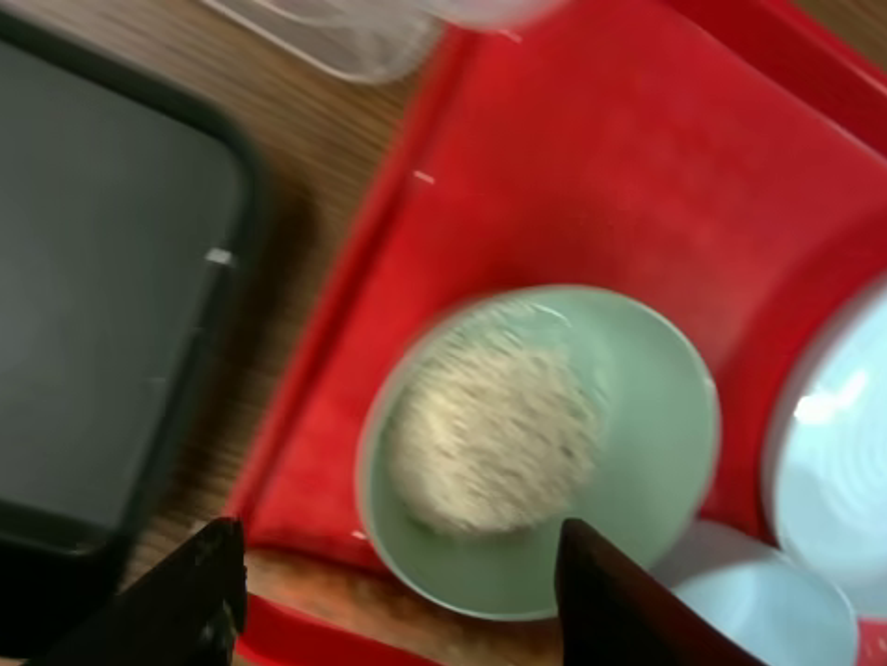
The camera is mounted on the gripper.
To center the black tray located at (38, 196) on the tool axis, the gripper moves 11 cm left and 3 cm up.
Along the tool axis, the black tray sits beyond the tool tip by 12 cm.
